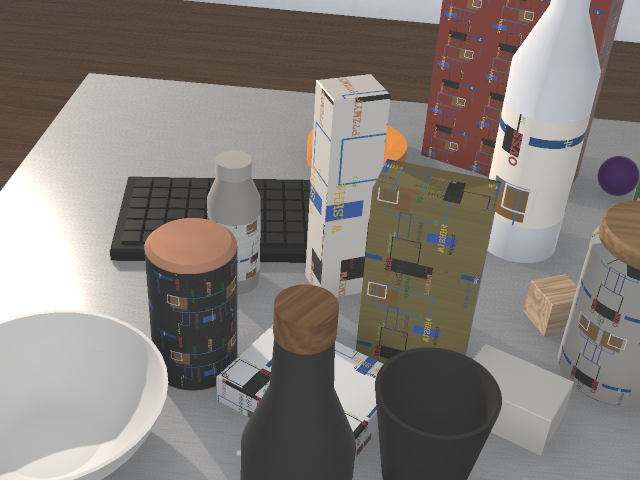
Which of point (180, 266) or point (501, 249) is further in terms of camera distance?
point (501, 249)

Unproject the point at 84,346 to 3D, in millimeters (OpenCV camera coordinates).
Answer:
(-179, 81, 655)

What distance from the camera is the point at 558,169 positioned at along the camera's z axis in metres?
0.77

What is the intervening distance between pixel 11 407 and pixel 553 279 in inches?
17.81

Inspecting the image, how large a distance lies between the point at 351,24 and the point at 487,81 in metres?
2.73

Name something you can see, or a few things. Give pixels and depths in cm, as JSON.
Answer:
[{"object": "cup", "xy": [433, 407], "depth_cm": 61.4}, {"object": "box", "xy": [526, 399], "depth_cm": 62.5}]

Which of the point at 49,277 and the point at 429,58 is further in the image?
the point at 429,58

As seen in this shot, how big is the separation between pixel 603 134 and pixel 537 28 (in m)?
0.37

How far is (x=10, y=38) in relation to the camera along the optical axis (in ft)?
10.60

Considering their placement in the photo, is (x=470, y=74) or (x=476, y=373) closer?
(x=476, y=373)

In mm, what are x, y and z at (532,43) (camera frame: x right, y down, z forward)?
(179, -166, 728)

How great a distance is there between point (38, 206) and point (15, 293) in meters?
0.14

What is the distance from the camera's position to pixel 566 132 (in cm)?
74.6

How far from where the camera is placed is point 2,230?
82.3 centimetres

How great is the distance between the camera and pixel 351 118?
664 mm

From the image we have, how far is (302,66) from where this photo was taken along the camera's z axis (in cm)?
316.4

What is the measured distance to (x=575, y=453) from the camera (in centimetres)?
63.4

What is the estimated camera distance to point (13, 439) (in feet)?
2.01
